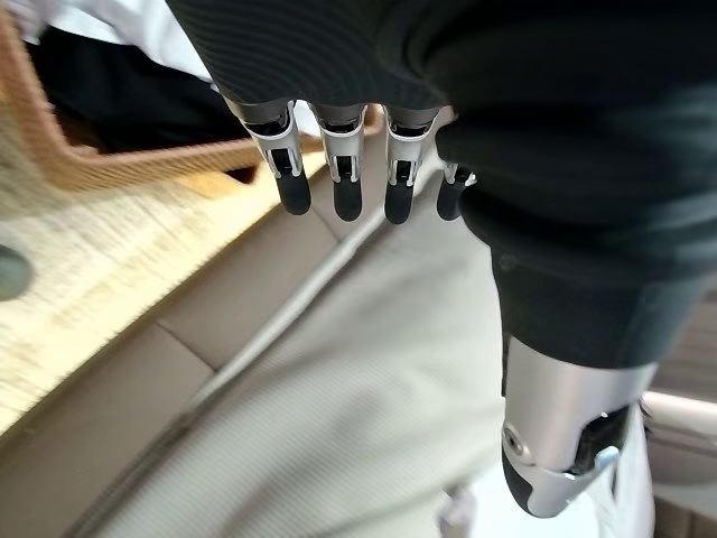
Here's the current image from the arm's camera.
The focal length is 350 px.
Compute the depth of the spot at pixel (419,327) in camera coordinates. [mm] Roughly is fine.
approx. 357 millimeters

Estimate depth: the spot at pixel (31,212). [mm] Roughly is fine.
approx. 418 millimeters

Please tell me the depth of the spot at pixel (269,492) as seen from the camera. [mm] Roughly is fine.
approx. 279 millimeters

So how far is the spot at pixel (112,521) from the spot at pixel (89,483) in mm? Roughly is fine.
approx. 37 millimeters

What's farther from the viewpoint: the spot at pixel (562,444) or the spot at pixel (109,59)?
the spot at pixel (109,59)

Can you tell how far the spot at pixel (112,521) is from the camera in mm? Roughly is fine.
approx. 281 millimeters

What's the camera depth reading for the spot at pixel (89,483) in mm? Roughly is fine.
approx. 286 millimeters

